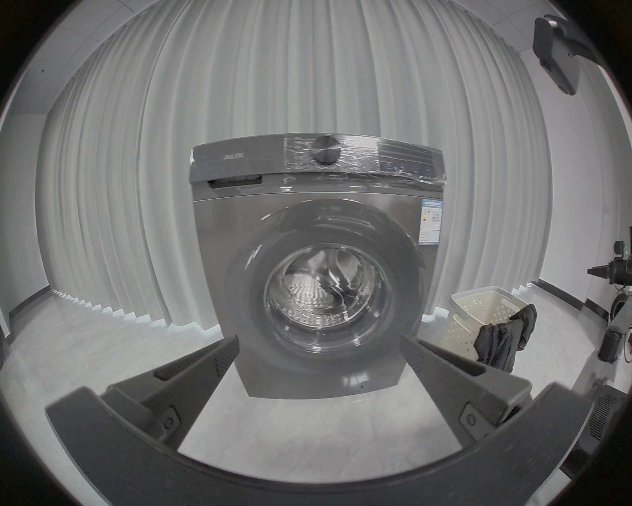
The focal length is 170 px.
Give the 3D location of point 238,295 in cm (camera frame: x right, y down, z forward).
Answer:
(-17.4, 9.6, 35.9)

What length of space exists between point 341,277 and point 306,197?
23.9 cm

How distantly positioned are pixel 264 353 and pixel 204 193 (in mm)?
425

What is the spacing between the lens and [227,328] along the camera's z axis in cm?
41.9

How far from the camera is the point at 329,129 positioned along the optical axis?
0.71 m

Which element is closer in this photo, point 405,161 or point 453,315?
point 405,161

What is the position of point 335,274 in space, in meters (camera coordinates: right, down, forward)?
(0.055, 0.059, 0.461)

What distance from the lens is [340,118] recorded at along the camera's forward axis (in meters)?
0.67

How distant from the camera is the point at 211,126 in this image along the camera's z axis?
60.7 cm

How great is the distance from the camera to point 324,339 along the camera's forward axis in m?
0.47

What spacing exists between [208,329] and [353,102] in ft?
4.86

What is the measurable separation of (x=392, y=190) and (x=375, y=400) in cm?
74.1

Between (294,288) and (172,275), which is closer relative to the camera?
(294,288)

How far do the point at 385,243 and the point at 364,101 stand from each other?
79.7cm

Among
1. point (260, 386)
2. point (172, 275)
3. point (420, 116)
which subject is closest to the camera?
point (260, 386)

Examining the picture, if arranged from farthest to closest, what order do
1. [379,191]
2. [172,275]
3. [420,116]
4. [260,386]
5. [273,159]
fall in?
[172,275] → [420,116] → [260,386] → [379,191] → [273,159]

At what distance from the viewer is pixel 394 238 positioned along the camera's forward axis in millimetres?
336

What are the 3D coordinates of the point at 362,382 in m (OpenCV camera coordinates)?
(0.168, 0.469, 0.518)

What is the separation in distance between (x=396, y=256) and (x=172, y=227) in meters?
0.97

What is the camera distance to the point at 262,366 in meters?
0.46

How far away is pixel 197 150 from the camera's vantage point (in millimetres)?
295

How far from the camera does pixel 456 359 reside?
56mm

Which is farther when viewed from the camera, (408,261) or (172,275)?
(172,275)
